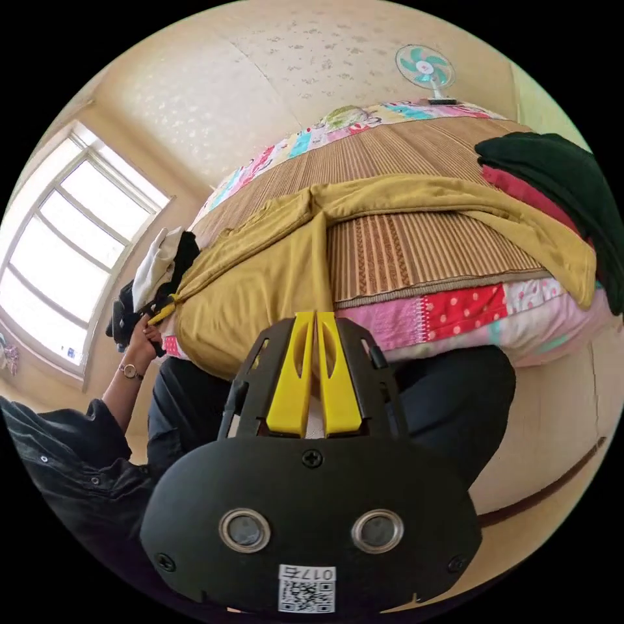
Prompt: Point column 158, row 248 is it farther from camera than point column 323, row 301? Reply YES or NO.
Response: YES.

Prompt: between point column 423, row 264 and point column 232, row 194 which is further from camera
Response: Point column 232, row 194.

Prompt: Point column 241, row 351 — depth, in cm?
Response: ~33.0 cm.

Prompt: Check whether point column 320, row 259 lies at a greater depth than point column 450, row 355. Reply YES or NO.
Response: YES.

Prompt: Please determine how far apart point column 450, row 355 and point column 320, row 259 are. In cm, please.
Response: ~24.8 cm.

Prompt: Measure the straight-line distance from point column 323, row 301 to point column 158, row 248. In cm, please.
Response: ~75.1 cm.

